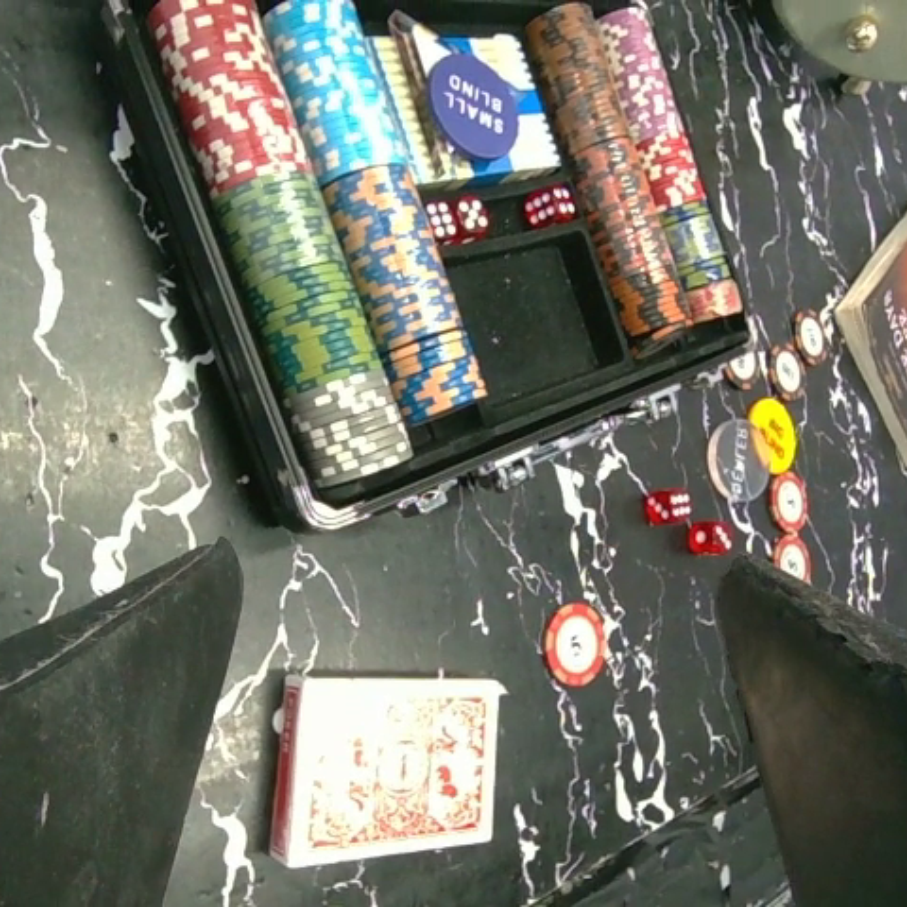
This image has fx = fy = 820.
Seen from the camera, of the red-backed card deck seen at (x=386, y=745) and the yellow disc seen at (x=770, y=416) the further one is the yellow disc.
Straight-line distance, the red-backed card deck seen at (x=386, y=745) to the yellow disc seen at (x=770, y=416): 33.6 cm.
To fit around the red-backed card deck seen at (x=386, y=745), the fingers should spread 6.5 cm.
